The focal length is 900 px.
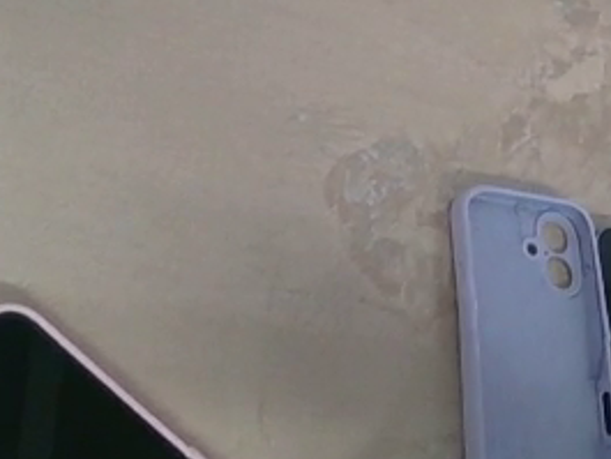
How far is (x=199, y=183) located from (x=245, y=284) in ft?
0.144

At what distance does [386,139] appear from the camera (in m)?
0.402

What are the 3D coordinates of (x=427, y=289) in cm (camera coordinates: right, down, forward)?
(5.2, 2.6, 38.9)

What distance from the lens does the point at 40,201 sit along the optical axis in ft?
1.064

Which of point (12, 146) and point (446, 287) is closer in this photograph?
point (12, 146)

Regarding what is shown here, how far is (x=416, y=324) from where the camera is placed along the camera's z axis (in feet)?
1.251

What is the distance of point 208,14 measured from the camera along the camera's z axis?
0.379 metres

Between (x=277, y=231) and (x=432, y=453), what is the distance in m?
0.109

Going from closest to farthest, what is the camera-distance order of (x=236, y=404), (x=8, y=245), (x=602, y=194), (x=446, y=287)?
(x=8, y=245)
(x=236, y=404)
(x=446, y=287)
(x=602, y=194)

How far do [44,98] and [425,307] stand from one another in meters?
0.177

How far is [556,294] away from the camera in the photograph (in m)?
0.416

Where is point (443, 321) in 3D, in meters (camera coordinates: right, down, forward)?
(0.059, 0.039, 0.388)

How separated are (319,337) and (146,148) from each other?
3.96 inches

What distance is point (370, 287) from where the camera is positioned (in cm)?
37.6

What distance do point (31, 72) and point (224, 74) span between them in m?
0.079

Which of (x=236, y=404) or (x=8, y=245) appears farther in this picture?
(x=236, y=404)

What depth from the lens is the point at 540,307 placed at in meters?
0.409

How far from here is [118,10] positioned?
361 millimetres

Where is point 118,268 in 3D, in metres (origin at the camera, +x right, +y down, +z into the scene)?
(-0.068, 0.014, 0.331)

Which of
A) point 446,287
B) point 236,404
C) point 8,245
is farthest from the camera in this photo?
point 446,287

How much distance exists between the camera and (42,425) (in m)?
0.293

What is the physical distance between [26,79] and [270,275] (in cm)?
11.9
